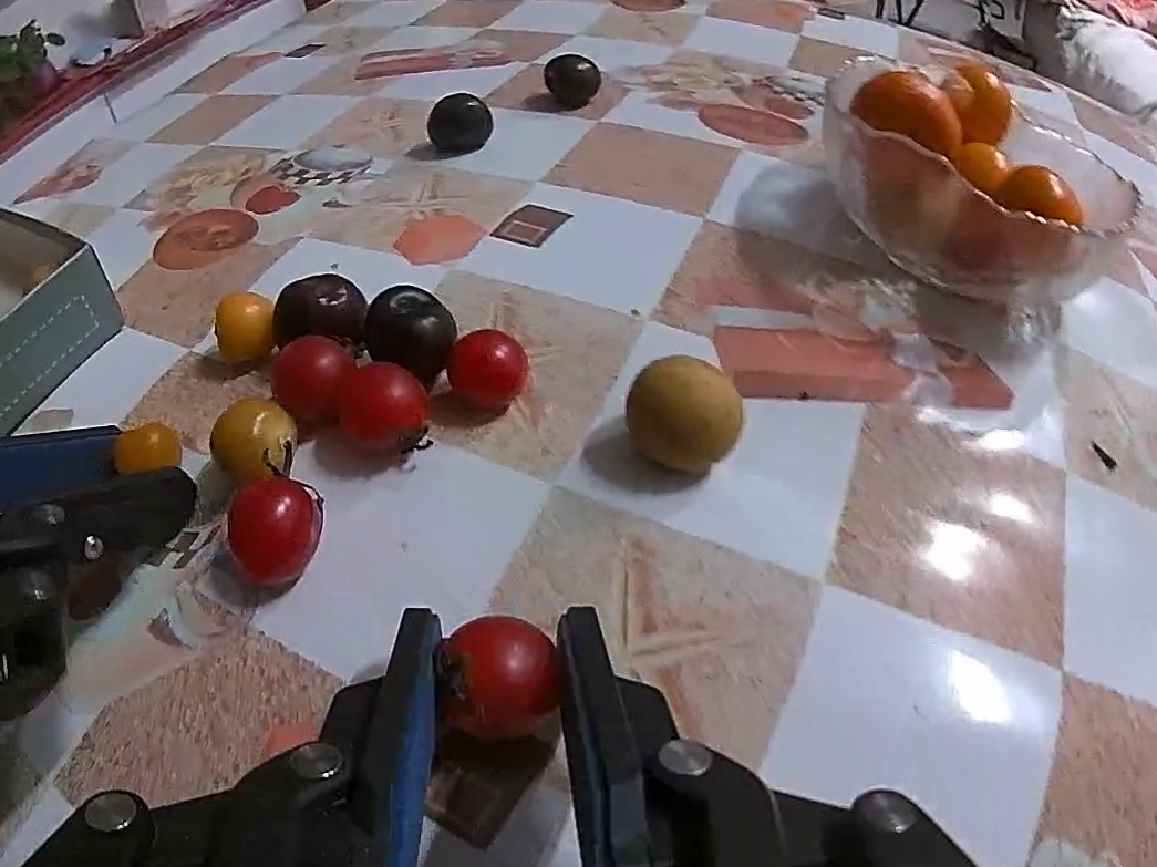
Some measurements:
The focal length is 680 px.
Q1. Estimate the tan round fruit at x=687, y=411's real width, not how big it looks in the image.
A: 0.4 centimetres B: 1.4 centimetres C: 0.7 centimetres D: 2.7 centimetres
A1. D

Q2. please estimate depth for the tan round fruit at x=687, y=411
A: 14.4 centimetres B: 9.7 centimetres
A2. A

